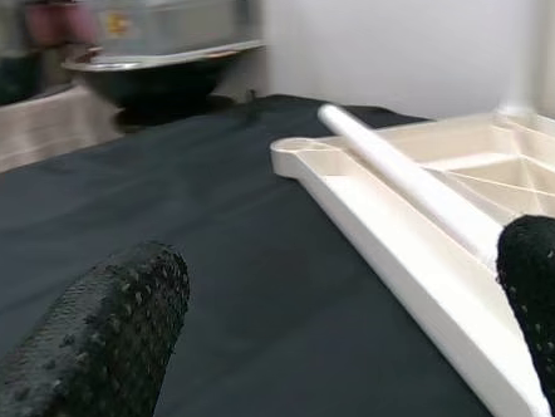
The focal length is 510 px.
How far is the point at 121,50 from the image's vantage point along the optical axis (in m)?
0.989

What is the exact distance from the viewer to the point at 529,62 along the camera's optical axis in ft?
2.149

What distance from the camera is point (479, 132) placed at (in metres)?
0.621

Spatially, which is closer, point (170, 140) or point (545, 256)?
point (545, 256)

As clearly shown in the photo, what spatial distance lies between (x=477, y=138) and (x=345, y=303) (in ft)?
1.155

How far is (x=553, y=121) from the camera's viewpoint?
2.053ft

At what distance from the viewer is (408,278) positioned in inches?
13.73

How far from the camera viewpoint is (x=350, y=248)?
1.450 feet

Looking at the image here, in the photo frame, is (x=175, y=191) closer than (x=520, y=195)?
No

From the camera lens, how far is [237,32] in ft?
3.301

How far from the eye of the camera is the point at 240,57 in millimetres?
1044

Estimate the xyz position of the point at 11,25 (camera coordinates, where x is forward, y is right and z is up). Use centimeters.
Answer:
(107.5, -54.2, 37.6)

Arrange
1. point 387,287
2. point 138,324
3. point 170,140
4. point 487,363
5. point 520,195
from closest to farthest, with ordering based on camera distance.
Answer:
point 138,324, point 487,363, point 387,287, point 520,195, point 170,140

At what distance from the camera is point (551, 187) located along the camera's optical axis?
0.479 metres

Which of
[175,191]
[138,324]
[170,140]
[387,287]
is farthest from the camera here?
[170,140]

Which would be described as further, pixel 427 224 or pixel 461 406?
pixel 427 224

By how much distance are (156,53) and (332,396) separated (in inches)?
30.98

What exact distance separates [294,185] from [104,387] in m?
0.506

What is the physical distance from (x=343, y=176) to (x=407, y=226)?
146 mm

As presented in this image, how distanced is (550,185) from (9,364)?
516 millimetres

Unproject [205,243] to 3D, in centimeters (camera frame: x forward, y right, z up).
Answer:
(46.8, -6.4, -3.1)

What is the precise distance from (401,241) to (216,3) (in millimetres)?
718

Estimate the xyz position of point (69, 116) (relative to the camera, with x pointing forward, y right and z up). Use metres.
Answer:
(1.139, -0.451, 0.203)
